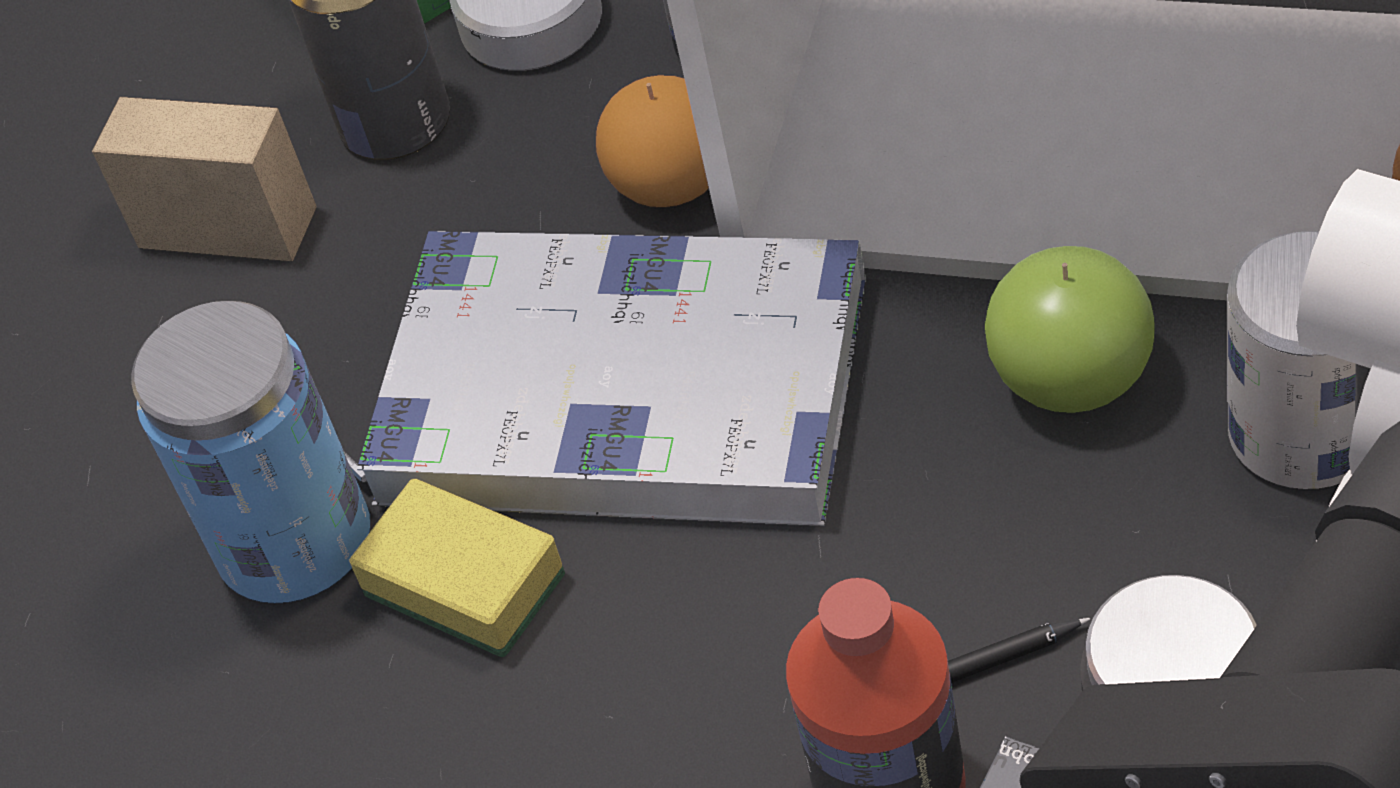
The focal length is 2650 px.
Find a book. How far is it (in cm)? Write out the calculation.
Location: (622, 375)
Edges: (389, 362), (847, 383)
Apparent size = sqrt((847 - 389)^2 + (383 - 362)^2) = 458 px
True size ≈ 23.7 cm
Depth = focal length * true size / apparent size = 2650 * 23.7 / 458 = 137.1 cm
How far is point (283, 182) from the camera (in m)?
1.445
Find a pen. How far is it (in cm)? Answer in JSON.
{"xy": [1010, 648], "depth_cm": 122.5}
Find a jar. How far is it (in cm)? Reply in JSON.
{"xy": [250, 450], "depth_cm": 122.3}
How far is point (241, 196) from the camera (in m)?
1.430
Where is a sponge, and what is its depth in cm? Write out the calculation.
Location: (458, 567)
Edges: (373, 528), (542, 603)
Apparent size = sqrt((542 - 373)^2 + (603 - 528)^2) = 185 px
True size ≈ 9.2 cm
Depth = focal length * true size / apparent size = 2650 * 9.2 / 185 = 131.8 cm
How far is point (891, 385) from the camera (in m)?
1.345
